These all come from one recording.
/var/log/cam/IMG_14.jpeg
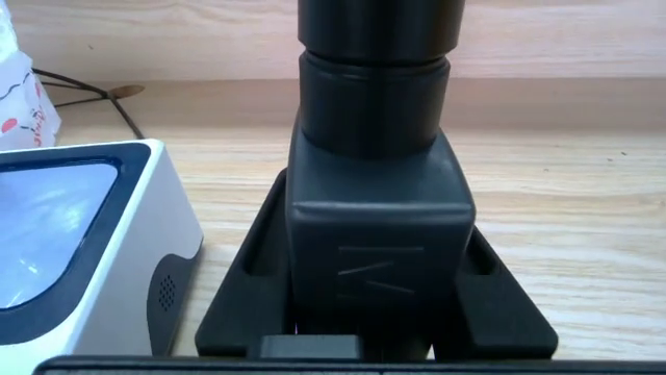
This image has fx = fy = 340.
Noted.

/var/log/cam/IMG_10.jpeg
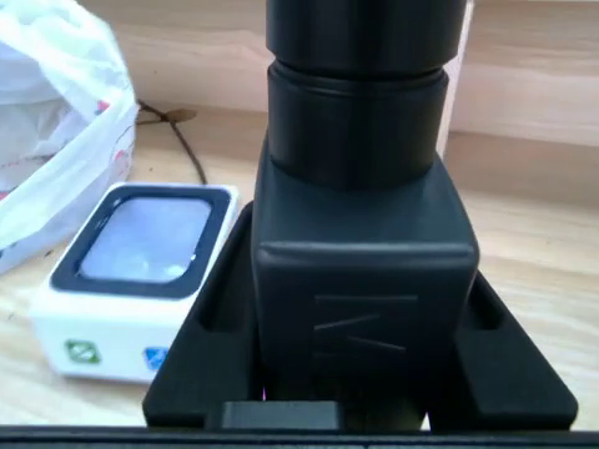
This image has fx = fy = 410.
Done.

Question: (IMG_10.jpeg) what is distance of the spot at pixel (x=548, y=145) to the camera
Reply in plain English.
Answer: It's 455 mm away.

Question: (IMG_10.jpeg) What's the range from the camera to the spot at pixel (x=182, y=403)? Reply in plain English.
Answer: Looks like 65 mm.

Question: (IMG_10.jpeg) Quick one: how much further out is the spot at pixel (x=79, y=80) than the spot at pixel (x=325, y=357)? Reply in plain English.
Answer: 284 mm, approximately.

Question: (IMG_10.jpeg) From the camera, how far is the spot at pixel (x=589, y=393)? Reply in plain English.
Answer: Around 230 mm.

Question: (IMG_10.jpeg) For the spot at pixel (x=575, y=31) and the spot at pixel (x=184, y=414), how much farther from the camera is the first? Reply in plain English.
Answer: by 327 mm

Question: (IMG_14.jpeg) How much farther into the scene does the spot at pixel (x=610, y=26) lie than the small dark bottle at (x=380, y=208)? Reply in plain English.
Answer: 286 mm.

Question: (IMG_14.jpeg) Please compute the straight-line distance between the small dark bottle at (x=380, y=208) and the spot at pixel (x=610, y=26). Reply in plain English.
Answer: roughly 436 mm

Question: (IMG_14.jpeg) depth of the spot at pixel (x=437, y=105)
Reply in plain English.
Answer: Roughly 70 mm.

